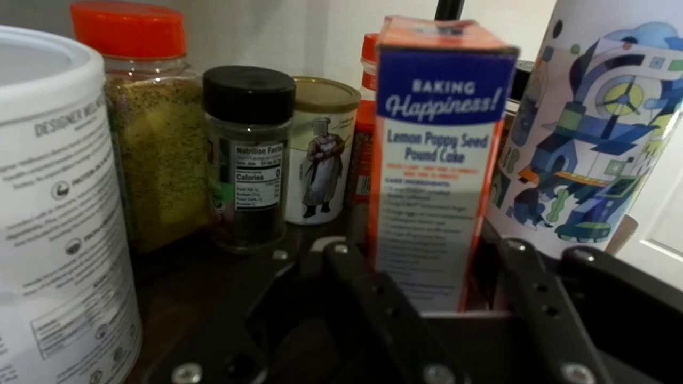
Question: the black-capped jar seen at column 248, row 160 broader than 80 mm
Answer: No

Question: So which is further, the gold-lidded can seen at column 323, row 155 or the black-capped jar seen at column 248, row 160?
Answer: The gold-lidded can

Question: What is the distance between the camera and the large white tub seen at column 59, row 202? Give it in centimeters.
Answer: 12.4 cm

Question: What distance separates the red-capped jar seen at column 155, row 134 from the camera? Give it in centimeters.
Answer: 22.5 cm

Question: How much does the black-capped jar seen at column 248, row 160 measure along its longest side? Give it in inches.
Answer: 4.8 in

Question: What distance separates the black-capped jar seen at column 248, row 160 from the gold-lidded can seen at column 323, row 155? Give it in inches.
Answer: 2.6 in

